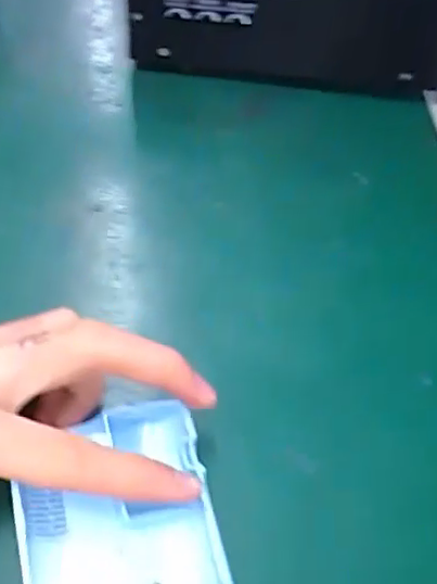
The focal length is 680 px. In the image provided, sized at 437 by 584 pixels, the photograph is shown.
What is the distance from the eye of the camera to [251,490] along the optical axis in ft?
0.967

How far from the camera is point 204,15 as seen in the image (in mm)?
356

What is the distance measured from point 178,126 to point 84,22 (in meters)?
0.103

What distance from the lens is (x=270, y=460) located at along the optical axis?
0.301m

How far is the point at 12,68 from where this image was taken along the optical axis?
40.3 cm

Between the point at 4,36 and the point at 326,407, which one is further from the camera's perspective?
the point at 4,36

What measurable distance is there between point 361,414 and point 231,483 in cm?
6.6

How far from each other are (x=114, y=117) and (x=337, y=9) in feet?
0.434

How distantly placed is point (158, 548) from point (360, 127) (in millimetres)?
249

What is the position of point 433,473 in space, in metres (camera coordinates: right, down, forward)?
(0.091, 0.078, 0.295)

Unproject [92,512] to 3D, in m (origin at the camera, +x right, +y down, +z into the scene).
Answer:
(-0.048, 0.083, 0.252)

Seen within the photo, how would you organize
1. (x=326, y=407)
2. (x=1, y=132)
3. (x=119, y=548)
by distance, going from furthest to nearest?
(x=1, y=132)
(x=326, y=407)
(x=119, y=548)

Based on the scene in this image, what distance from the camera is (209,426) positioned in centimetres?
30.6

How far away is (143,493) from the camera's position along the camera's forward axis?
233mm

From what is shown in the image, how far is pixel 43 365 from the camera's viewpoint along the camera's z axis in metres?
0.234

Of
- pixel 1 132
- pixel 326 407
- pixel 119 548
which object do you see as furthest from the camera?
pixel 1 132

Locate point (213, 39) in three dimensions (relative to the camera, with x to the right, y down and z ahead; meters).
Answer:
(-0.004, -0.137, 0.370)

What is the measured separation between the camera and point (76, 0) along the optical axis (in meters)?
0.417

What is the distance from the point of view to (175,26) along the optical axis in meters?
0.365

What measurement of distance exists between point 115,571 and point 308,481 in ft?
0.308

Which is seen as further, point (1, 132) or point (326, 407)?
point (1, 132)

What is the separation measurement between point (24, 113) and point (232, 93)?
124 mm
